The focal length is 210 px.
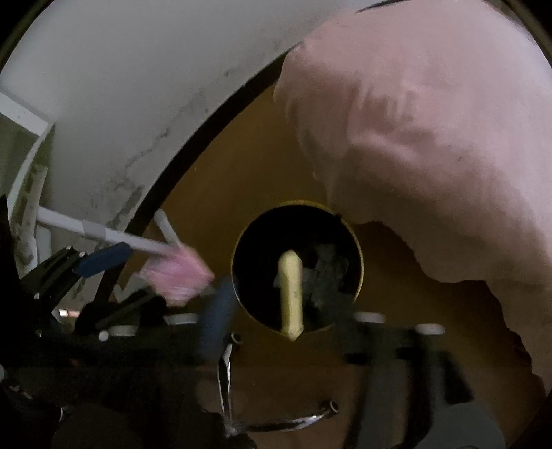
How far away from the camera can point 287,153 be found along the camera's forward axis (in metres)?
0.706

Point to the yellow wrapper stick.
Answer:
[292, 294]

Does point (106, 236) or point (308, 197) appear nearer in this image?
point (106, 236)

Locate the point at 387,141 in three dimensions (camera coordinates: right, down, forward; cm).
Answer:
(12.5, -9.6, 20.6)

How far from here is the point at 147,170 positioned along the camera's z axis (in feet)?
2.392

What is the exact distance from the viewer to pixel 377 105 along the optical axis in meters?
0.208

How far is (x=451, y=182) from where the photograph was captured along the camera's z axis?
6.51 inches

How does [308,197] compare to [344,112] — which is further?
[308,197]

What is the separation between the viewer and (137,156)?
2.163 feet

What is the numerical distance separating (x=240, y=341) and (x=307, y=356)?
217mm

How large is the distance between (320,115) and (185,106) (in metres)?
0.656

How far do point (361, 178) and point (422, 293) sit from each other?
1.382 ft

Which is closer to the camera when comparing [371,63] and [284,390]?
[371,63]

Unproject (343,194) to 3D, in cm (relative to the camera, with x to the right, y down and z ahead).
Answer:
(10.6, -5.0, 33.6)

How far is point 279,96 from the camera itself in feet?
1.071

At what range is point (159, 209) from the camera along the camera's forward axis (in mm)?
867

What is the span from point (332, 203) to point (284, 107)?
0.204 metres

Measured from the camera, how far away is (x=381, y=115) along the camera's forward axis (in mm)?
207
